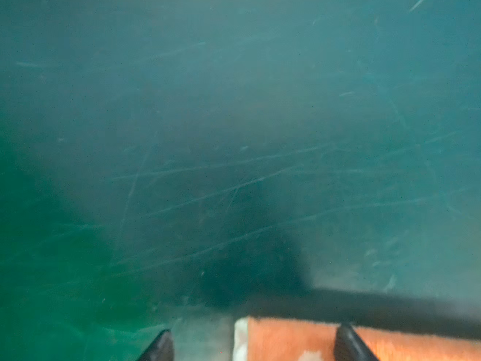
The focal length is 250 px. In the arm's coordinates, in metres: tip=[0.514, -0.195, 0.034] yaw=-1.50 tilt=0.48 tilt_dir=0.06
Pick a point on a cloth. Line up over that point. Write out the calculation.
Cloth: pixel (289, 354)
Where the gripper would land: (251, 325)
Offset right in the picture ~ 0.014 m
Offset up in the picture ~ -0.009 m
Picture right, in the arm's axes = (cos(yaw), sin(yaw)) = (cos(-1.50), sin(-1.50)) = (0.071, -0.997)
Picture up, in the arm's axes = (-sin(yaw), cos(yaw)) = (0.997, 0.071)
Move = offset right * picture right + offset up * picture up = 0.014 * (0.071, -0.997) + (-0.009) * (0.997, 0.071) = (-0.008, -0.015) m
Goal = tip + move = (0.514, -0.195) + (-0.008, -0.015) = (0.506, -0.210) m
Length of the move = sqrt((-0.008)**2 + (-0.015)**2) = 0.017 m
Lined up before the move (within 0.02 m)? 0.017 < 0.02, so yes
